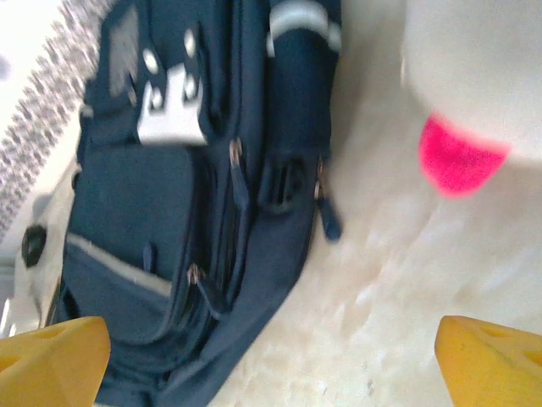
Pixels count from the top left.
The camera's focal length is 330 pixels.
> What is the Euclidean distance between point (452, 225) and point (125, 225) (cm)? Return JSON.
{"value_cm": 25.3}
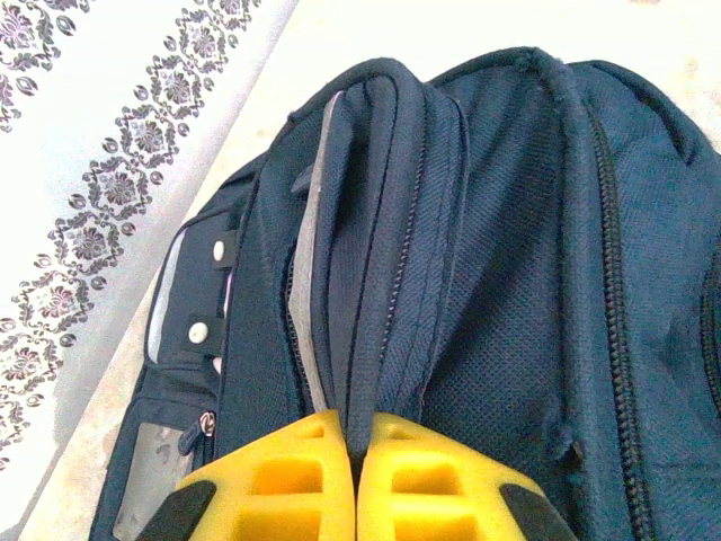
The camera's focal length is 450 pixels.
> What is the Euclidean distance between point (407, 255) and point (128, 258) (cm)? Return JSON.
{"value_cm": 42.9}
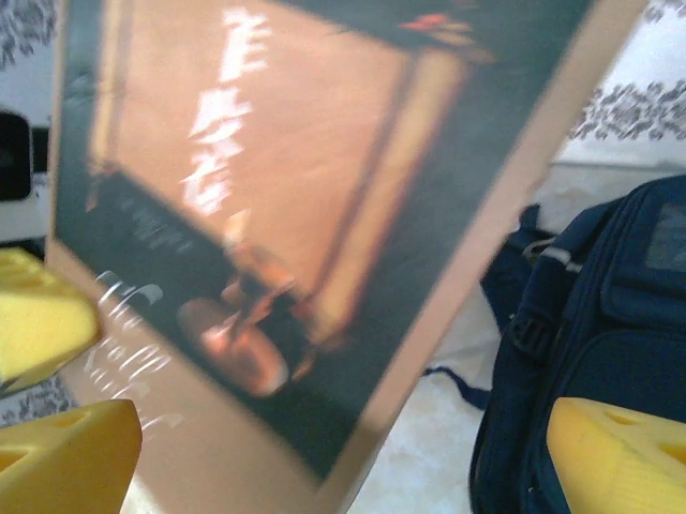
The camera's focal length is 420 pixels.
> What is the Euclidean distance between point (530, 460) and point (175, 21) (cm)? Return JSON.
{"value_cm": 31.9}
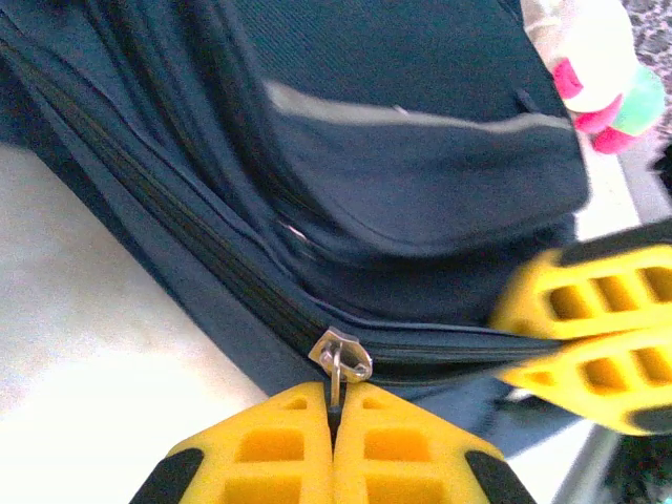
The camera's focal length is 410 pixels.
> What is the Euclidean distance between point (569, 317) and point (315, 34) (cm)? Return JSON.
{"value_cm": 14.5}
